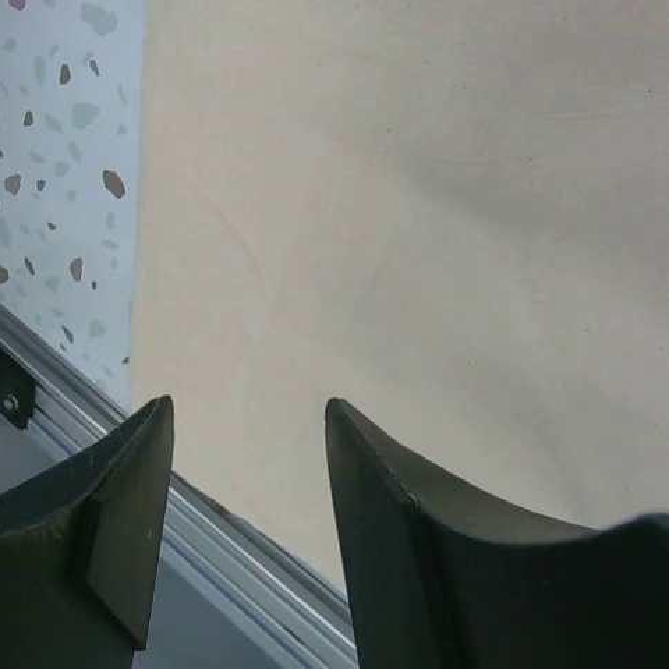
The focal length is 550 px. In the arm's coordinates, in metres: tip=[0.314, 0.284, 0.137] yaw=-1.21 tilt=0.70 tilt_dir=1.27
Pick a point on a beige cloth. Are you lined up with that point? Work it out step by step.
Beige cloth: at (417, 205)
Spot straight below the gripper: (406, 279)
Gap right in the picture: about 0.001 m
Gap up in the picture: about 0.033 m
Picture right, in the arm's axes = (cos(yaw), sin(yaw)) = (cos(-1.21), sin(-1.21)) = (0.353, -0.936)
Picture up, in the arm's axes = (-sin(yaw), cos(yaw)) = (0.936, 0.353)
Move = gap right * picture right + gap up * picture up = 0.001 * (0.353, -0.936) + 0.033 * (0.936, 0.353) = (0.031, 0.011) m
New position = tip + move = (0.314, 0.284) + (0.031, 0.011) = (0.345, 0.295) m
Length of the move = sqrt(0.031^2 + 0.011^2) = 0.033 m
Lined up (within 0.02 m)? 0.033 >= 0.02, so no
